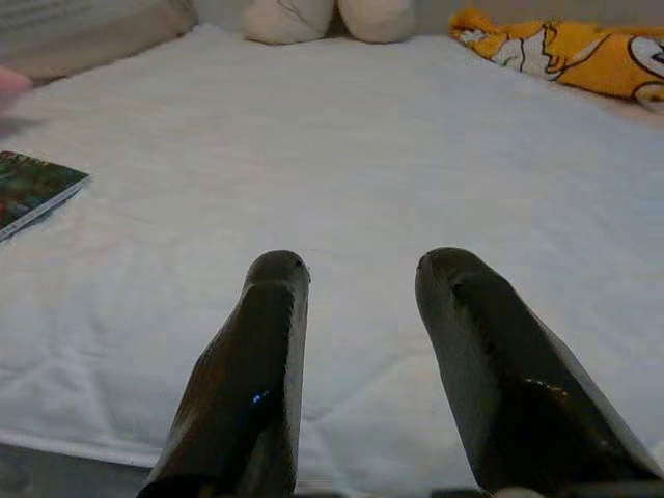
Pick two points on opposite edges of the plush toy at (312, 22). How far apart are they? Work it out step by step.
Actual span ≈ 45.1 cm
Opposite edges: (243, 22), (415, 22)
Span in pixels = 415 - 243 = 172 px
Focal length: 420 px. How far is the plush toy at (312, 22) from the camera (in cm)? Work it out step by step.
Depth = focal length · actual span / span in pixels = 420 · 45.1 / 172 = 110.1 cm
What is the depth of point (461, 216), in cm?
42.6
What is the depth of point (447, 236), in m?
0.399
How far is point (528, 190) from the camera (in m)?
0.464
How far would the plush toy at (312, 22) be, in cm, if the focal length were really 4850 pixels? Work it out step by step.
Depth = focal length · actual span / span in pixels = 4850 · 45.1 / 172 = 1271.7 cm
